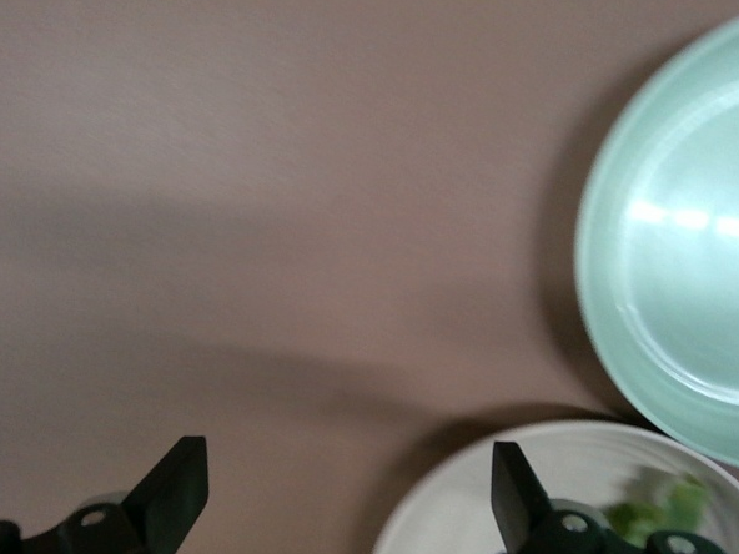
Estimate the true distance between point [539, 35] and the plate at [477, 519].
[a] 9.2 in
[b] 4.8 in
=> [a]
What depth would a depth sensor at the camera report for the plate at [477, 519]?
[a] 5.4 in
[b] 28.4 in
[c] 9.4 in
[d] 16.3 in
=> [c]
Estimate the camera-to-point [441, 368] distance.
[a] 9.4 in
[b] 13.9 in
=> [a]
